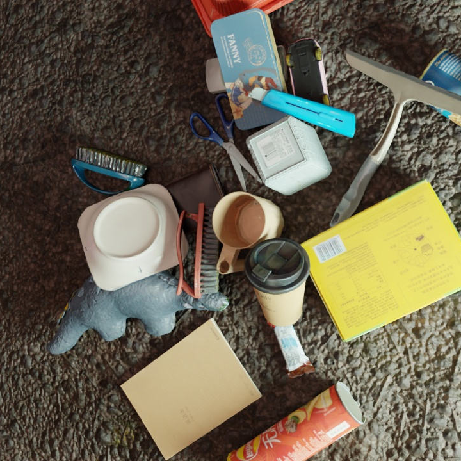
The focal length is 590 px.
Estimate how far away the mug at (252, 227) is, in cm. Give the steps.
Endpoints: (242, 191), (242, 271)
Actual span ≈ 12.3 cm
Apparent span = 271 - 191 = 80 px
Distance = focal length * actual span / apparent span = 590 * 12.3 / 80 = 90.7 cm
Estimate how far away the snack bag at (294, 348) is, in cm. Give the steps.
Endpoints: (287, 325), (302, 374)
Actual span ≈ 8.0 cm
Apparent span = sqrt((302 - 287)^2 + (374 - 325)^2) = 51 px
Distance = focal length * actual span / apparent span = 590 * 8.0 / 51 = 92.5 cm
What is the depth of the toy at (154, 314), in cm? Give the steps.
Endpoints: (55, 333), (228, 301)
Actual span ≈ 29.4 cm
Apparent span = sqrt((228 - 55)^2 + (333 - 301)^2) = 176 px
Distance = focal length * actual span / apparent span = 590 * 29.4 / 176 = 98.6 cm
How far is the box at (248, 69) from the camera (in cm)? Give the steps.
Endpoints: (237, 12), (266, 125)
Actual span ≈ 17.7 cm
Apparent span = sqrt((266 - 237)^2 + (125 - 12)^2) = 117 px
Distance = focal length * actual span / apparent span = 590 * 17.7 / 117 = 89.3 cm
